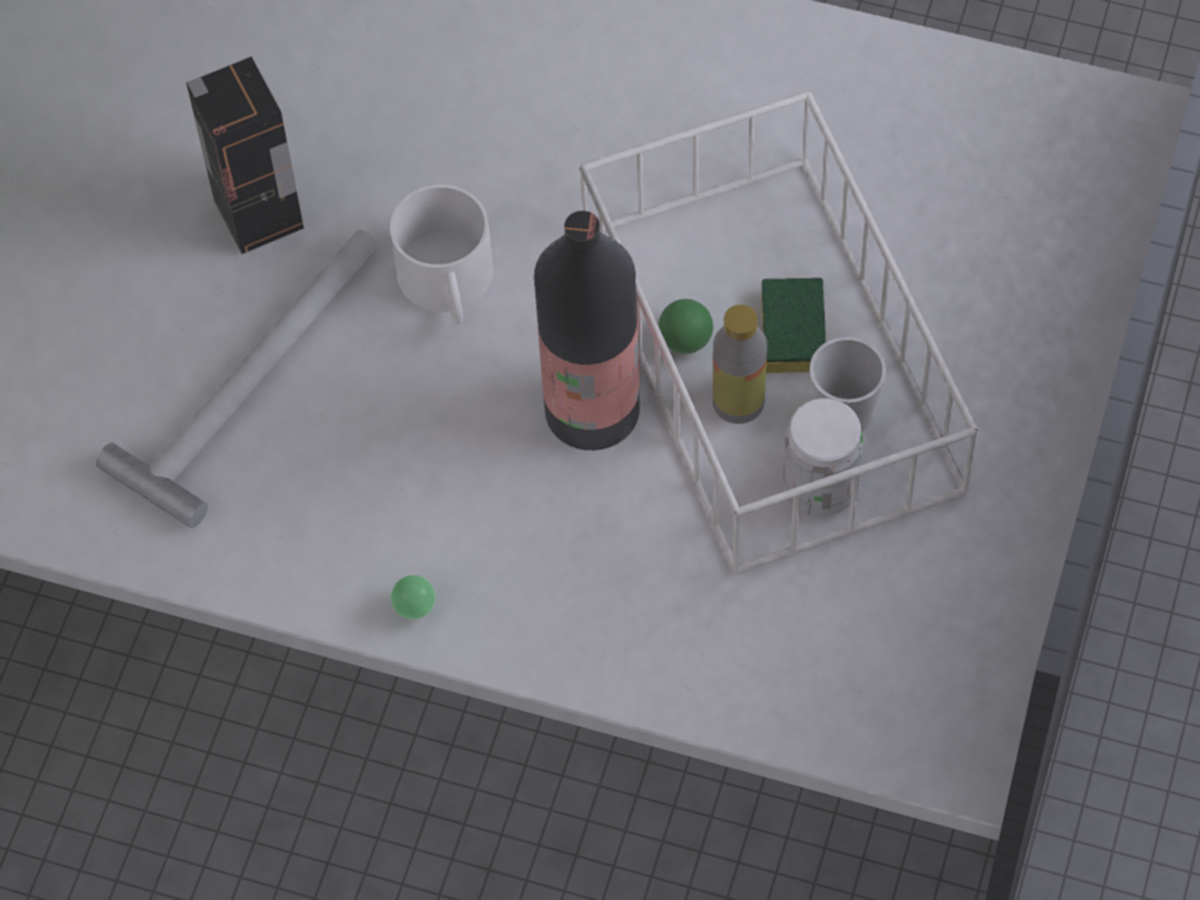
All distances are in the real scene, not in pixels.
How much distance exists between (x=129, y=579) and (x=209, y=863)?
2.607 feet

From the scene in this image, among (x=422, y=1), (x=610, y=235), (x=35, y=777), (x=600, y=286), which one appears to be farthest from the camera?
(x=35, y=777)

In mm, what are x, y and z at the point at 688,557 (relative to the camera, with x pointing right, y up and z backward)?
(79, -97, -2891)

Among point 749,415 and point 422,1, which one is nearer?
point 749,415

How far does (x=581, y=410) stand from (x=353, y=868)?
0.916 meters

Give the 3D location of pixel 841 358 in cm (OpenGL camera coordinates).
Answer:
(21.9, 8.3, -292.0)

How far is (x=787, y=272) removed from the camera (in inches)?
119.44

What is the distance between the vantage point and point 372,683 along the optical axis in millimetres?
3711

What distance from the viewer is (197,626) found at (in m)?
3.753

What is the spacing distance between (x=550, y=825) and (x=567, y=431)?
2.697 ft

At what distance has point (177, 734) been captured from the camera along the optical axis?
368.7 centimetres

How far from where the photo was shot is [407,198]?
9.813ft

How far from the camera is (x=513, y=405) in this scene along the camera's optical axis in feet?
9.749

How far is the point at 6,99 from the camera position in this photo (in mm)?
3153

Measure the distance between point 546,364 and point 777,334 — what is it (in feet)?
0.805

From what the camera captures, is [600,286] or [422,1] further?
[422,1]

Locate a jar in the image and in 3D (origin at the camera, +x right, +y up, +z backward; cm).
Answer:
(822, 454), at (19.5, -0.4, -281.7)

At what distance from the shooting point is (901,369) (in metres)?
2.973
